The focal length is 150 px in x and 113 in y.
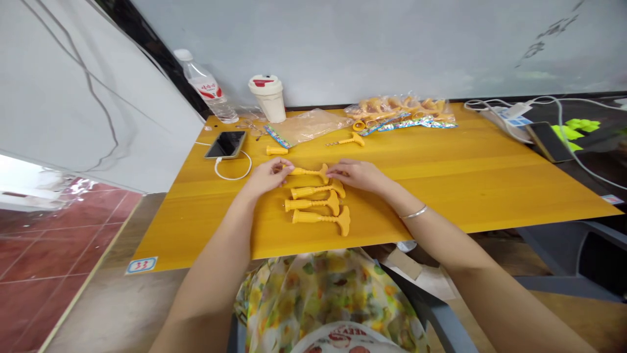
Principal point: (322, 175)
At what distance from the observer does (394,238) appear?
0.990 feet

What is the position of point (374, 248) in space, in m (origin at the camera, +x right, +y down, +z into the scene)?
(0.314, 0.590, 0.941)

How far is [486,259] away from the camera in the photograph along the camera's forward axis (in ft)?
0.79

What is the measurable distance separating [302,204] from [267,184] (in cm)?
8.8

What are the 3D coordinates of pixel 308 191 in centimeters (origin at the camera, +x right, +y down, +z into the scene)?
(-3.1, 4.7, 33.7)

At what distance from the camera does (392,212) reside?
1.079 ft

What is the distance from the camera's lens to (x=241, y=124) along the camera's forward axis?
1.704 feet

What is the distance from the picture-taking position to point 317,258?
389mm

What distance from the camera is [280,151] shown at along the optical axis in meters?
0.42

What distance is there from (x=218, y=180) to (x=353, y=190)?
12.64 inches

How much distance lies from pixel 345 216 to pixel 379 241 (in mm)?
86

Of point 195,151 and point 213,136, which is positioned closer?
point 195,151

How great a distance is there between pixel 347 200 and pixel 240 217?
0.21 meters

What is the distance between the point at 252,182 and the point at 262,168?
44 millimetres

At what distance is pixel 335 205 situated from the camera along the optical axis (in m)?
0.33

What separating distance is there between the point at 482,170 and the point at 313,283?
1.851 ft

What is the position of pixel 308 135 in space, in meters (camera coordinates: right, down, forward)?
(-0.042, -0.155, 0.456)

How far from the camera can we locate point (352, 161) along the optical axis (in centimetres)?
31.8

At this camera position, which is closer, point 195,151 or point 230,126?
point 195,151

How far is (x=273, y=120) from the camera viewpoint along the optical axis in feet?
1.69
